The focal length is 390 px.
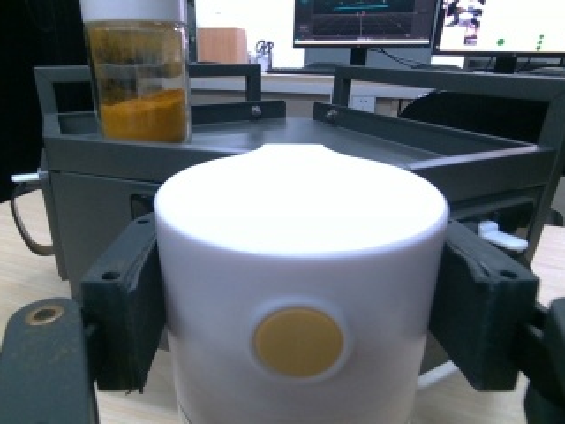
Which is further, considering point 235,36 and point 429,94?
point 235,36

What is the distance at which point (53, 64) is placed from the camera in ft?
4.549

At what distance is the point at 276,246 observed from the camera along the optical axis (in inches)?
2.38

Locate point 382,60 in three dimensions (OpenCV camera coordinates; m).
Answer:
(0.489, -0.746, 1.932)

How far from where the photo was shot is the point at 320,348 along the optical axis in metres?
0.065

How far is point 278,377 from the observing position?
67 millimetres

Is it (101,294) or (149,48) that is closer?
(101,294)

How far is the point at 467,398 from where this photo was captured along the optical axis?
0.227 m

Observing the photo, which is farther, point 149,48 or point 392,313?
point 149,48

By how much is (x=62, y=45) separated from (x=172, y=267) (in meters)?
1.657

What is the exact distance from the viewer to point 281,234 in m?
0.063

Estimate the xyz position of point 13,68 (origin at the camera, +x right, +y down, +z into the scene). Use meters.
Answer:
(-0.987, -0.528, 1.332)

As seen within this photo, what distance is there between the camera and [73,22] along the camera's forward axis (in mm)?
1359

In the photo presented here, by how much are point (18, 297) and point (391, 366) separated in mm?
327

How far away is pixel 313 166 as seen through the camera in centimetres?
9.1

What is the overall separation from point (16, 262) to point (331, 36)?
69.85 inches

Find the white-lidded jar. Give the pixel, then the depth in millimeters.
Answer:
[301, 265], 60 millimeters

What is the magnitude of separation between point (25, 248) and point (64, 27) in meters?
1.334
